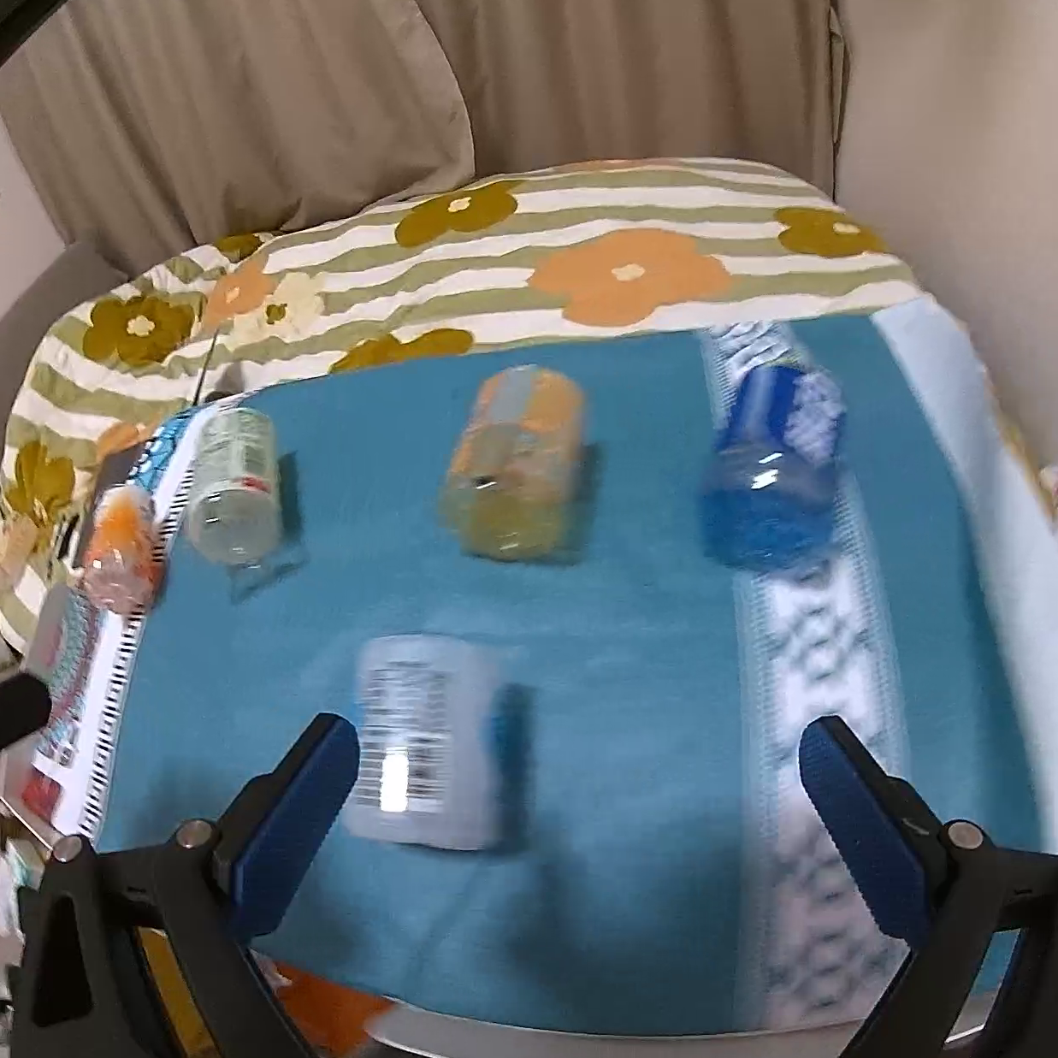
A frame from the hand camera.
> Is the width of the orange-and-yellow cup at [514, 477] shorter than 30 mm?
no
> Direction check: does moving the orange-and-yellow cup at [514, 477] to the blue cup at [775, 469] mean going left or right in the image?
right
> Given the pale green cup at [236, 486], is the teal cloth at [625, 640] left or right of it in the image?
right
> If the orange-and-yellow cup at [514, 477] is your reference, is the teal cloth at [625, 640] up or down in this image?
down
> With the teal cloth at [625, 640] as the reference, is the blue cup at [775, 469] down or up on screen?
up
